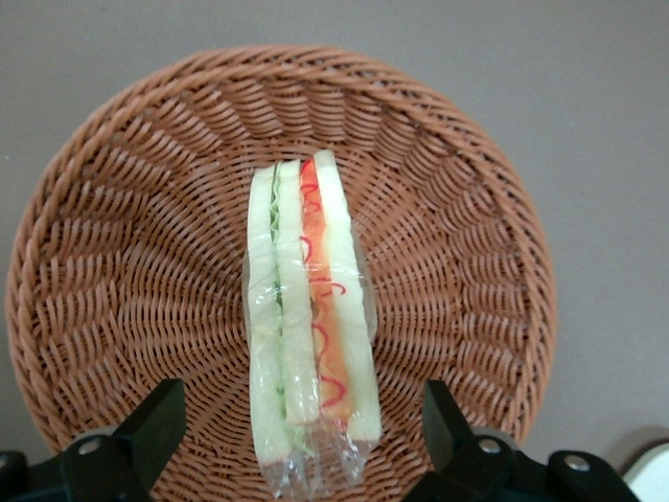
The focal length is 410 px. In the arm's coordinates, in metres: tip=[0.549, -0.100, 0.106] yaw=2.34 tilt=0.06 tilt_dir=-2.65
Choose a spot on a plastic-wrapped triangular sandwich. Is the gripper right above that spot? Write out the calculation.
Plastic-wrapped triangular sandwich: at (308, 336)
Spot straight below the gripper: (307, 386)
Offset right in the picture ≈ 0.001 m
Offset up in the picture ≈ 0.023 m
Picture right, in the arm's axes = (cos(yaw), sin(yaw)) = (cos(2.34), sin(2.34)) = (-0.696, 0.718)
Picture up, in the arm's axes = (-sin(yaw), cos(yaw)) = (-0.718, -0.696)
Move = offset right × picture right + offset up × picture up = 0.001 × (-0.696, 0.718) + 0.023 × (-0.718, -0.696) = (-0.017, -0.015) m
New position = tip + move = (0.549, -0.100) + (-0.017, -0.015) = (0.532, -0.115) m
Length of the move = √((-0.017)² + (-0.015)²) = 0.023 m
Lined up (within 0.02 m)? 0.023 ≥ 0.02, so no
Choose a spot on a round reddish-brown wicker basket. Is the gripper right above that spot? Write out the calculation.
Round reddish-brown wicker basket: at (115, 272)
Spot straight below the gripper: (307, 386)
Offset right in the picture ≈ -0.124 m
Offset up in the picture ≈ 0.035 m
Picture right, in the arm's axes = (cos(yaw), sin(yaw)) = (cos(2.34), sin(2.34)) = (-0.696, 0.718)
Picture up, in the arm's axes = (-sin(yaw), cos(yaw)) = (-0.718, -0.696)
Move = offset right × picture right + offset up × picture up = -0.124 × (-0.696, 0.718) + 0.035 × (-0.718, -0.696) = (0.061, -0.113) m
New position = tip + move = (0.549, -0.100) + (0.061, -0.113) = (0.610, -0.213) m
Length of the move = √(0.061² + (-0.113)²) = 0.128 m
Lined up (within 0.02 m)? 0.128 ≥ 0.02, so no
